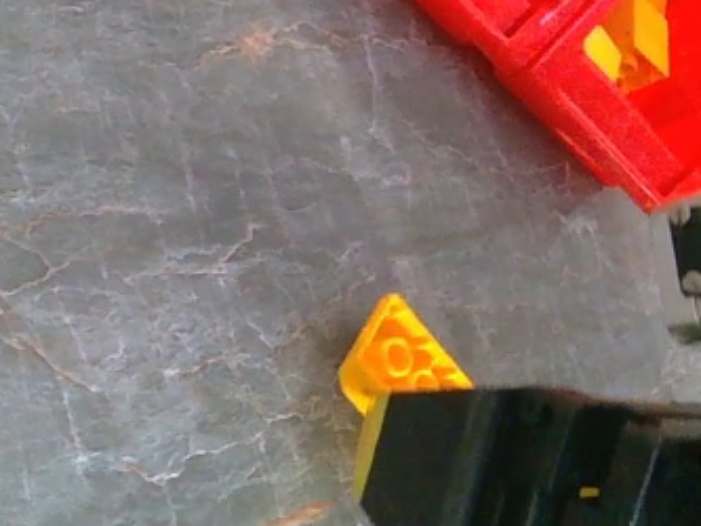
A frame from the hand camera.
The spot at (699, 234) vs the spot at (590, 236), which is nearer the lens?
the spot at (699, 234)

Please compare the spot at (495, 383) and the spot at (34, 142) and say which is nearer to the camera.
the spot at (34, 142)

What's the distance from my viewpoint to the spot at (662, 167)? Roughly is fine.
approx. 415 millimetres

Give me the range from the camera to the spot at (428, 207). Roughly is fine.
approx. 353 millimetres

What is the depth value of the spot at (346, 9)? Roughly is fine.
approx. 348 millimetres

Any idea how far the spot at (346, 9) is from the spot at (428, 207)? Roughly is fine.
approx. 88 millimetres

